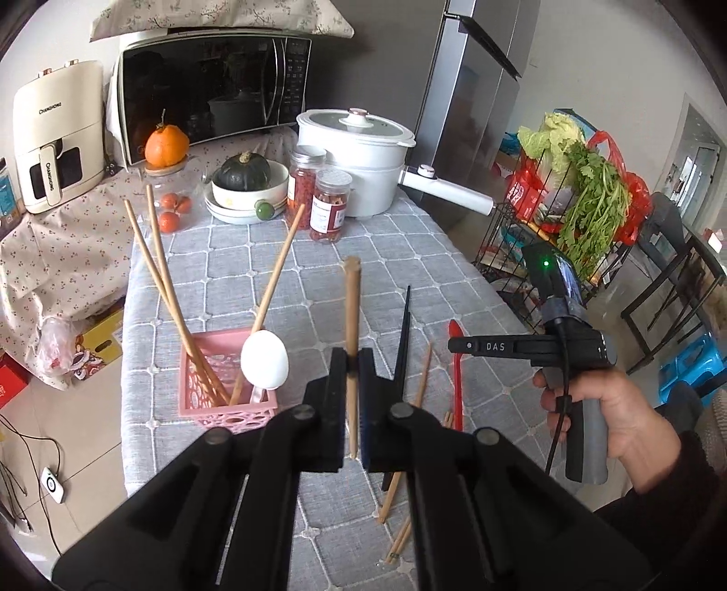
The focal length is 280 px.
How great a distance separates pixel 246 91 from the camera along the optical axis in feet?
1.564

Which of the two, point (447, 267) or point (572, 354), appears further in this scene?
point (447, 267)

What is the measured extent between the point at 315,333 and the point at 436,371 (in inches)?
6.44

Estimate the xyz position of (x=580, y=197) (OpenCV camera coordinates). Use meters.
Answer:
(0.353, -0.136, 0.305)

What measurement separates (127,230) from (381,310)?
57.9 cm

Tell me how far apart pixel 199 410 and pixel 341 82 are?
882mm

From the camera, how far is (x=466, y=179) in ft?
3.234

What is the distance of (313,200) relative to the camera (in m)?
0.459

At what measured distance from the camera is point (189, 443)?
21.9 cm

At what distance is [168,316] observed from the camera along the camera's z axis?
319 mm

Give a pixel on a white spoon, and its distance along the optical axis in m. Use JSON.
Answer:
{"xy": [265, 359], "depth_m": 0.157}

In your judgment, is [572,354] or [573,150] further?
[573,150]

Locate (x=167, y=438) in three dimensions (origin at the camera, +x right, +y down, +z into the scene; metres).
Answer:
(-0.193, 0.160, 0.215)

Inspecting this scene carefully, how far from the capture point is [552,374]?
0.575ft

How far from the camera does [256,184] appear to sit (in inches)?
17.82

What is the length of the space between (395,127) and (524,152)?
277 millimetres

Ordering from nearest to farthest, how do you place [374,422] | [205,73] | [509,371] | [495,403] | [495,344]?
[374,422] → [495,344] → [495,403] → [509,371] → [205,73]

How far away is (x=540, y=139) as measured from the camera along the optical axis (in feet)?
1.180

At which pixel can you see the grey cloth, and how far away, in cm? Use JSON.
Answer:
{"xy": [255, 273], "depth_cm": 40.4}
